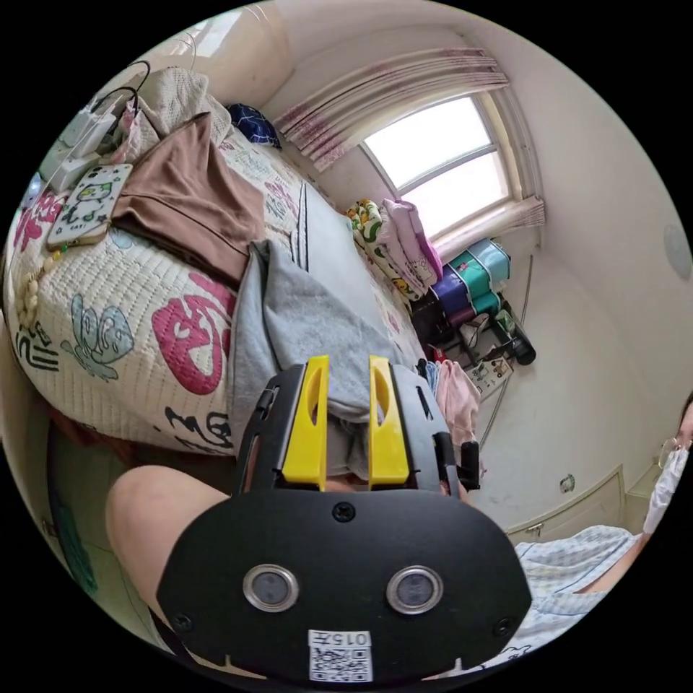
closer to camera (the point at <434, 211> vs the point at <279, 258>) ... the point at <279, 258>
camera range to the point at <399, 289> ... 212 centimetres
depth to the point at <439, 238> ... 263 centimetres
